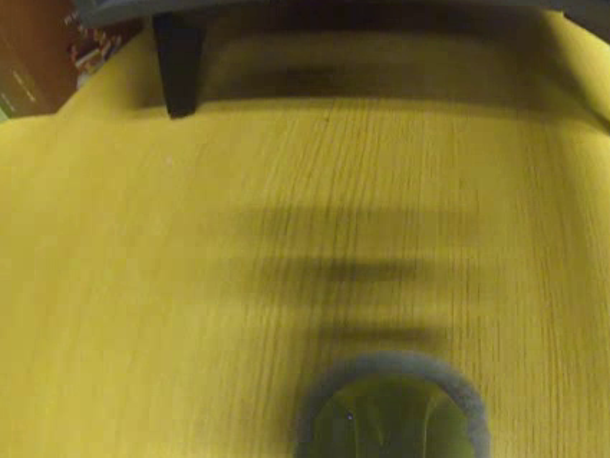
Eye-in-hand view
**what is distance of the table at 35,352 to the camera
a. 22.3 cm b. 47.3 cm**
a. 22.3 cm

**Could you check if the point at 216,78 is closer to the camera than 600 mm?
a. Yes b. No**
a. Yes

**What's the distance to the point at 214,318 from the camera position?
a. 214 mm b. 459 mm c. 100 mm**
a. 214 mm

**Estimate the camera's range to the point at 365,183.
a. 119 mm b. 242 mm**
b. 242 mm

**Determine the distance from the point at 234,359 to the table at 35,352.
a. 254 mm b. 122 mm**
b. 122 mm

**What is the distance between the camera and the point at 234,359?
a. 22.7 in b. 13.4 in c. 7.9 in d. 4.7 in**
c. 7.9 in

